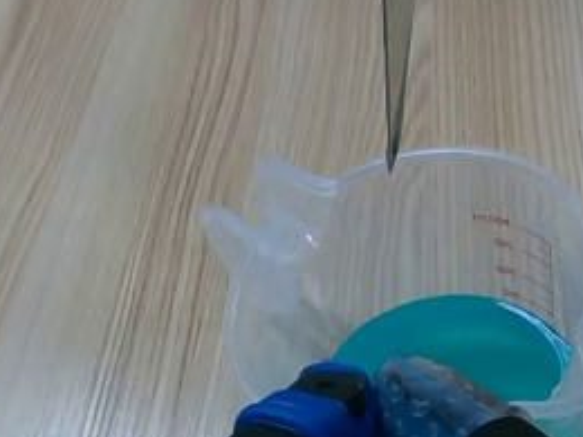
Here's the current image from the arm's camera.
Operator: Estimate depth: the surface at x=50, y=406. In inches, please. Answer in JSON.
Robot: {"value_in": 13.3}
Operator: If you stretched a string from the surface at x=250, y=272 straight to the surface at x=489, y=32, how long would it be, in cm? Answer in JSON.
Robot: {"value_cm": 22.2}
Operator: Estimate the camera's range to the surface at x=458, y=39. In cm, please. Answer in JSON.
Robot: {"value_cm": 43.1}
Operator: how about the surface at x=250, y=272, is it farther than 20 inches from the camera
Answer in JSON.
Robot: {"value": false}
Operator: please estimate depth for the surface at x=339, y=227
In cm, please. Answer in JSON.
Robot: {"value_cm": 26.2}
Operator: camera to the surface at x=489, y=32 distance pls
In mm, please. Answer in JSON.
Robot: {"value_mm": 429}
